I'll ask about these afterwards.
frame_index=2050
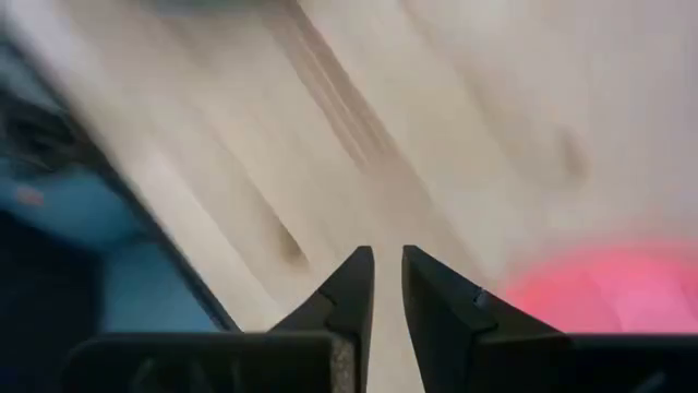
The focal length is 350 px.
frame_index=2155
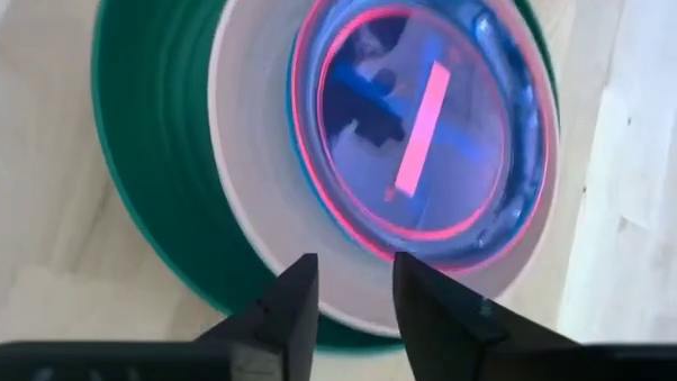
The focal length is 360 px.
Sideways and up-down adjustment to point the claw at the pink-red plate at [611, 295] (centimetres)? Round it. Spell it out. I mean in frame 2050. right by fourteen centimetres and down by six centimetres
